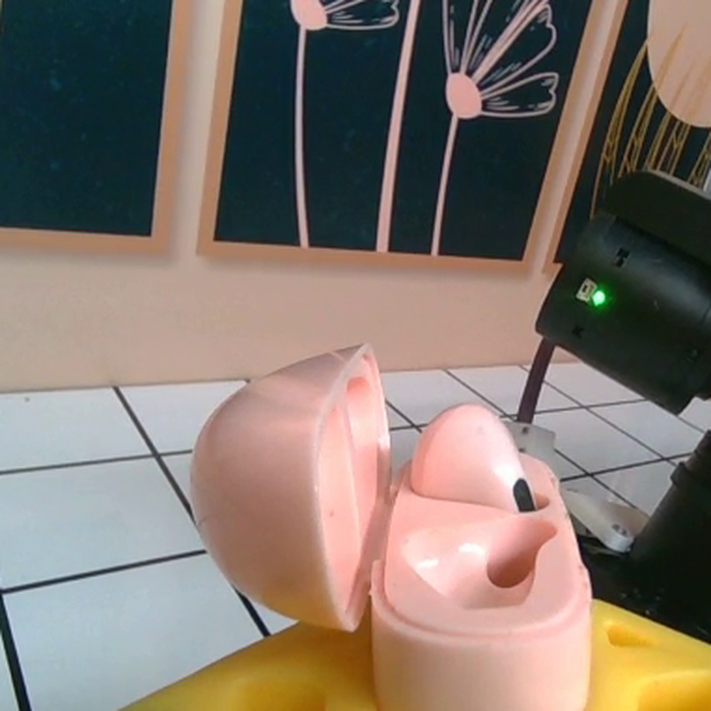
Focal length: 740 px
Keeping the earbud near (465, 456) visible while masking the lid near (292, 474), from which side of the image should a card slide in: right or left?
Left
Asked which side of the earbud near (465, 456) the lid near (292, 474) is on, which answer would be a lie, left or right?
Right
